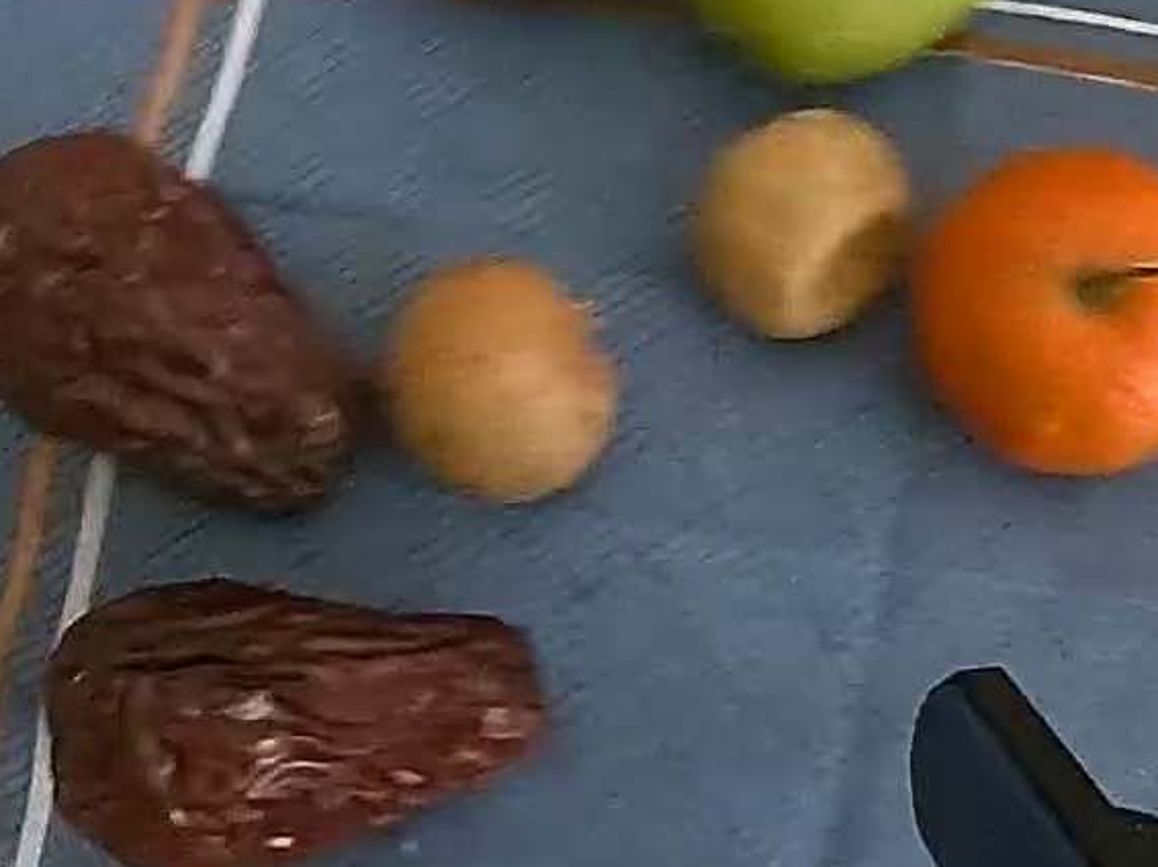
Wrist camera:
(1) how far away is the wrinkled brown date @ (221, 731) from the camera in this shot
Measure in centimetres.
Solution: ~12.0 centimetres.
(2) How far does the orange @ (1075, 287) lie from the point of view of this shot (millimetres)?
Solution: ~115 millimetres.
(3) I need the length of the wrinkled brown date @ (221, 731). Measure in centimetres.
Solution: ~5.2 centimetres.
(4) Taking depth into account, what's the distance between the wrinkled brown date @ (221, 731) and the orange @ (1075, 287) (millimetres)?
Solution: ~97 millimetres.
